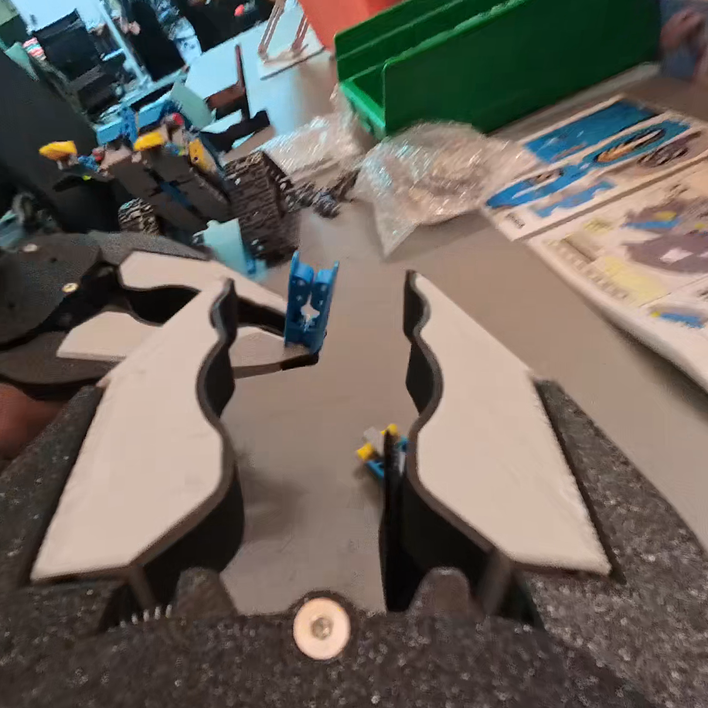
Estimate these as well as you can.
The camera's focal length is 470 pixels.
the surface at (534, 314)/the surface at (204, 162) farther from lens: The surface at (204, 162)
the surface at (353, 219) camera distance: 44 cm
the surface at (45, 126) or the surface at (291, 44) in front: The surface at (291, 44)
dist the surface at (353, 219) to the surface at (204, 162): 14 cm
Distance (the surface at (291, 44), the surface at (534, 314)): 94 cm
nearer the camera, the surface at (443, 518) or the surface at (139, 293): The surface at (443, 518)
